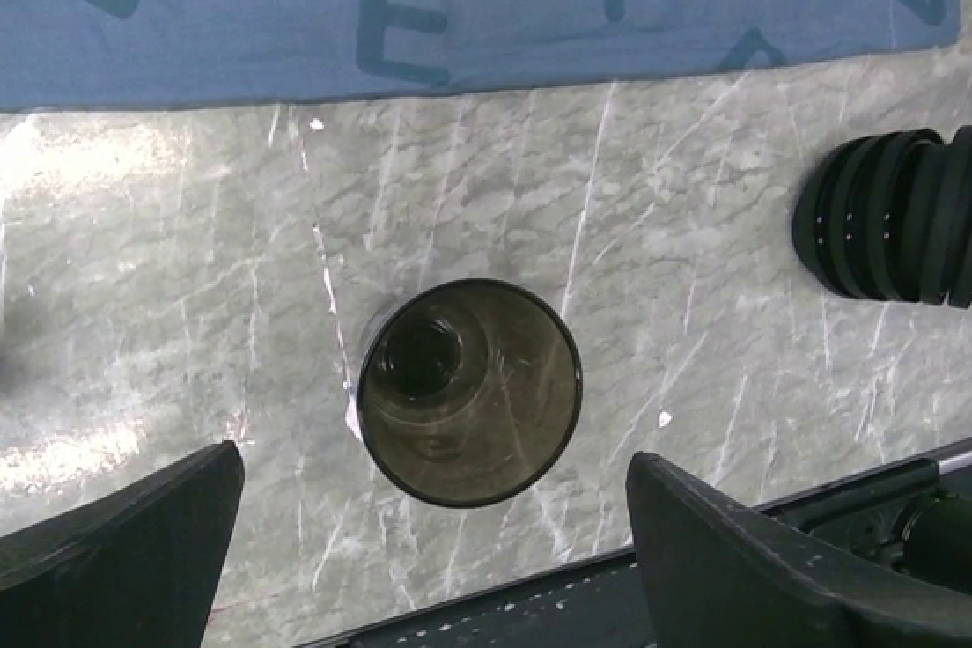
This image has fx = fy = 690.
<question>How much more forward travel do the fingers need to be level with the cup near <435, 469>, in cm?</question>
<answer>7.4cm</answer>
